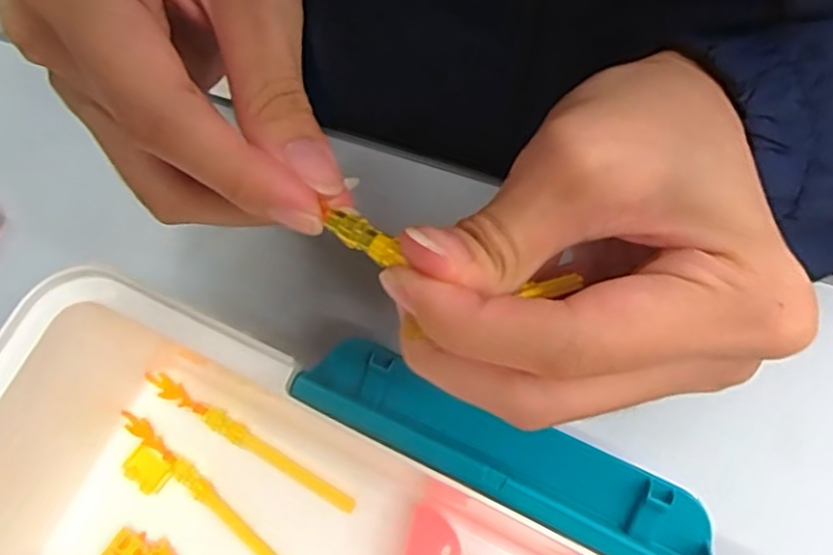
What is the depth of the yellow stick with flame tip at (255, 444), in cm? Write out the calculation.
Edge pixels: (146, 373), (353, 508)
Physical size ~ 9.3 cm
Size in pixels = sqrt((353 - 146)**2 + (508 - 373)**2) = 247 px
Focal length ~ 670 px
Depth = focal length * physical size / size in pixels = 670 * 9.3 / 247 = 25.2 cm
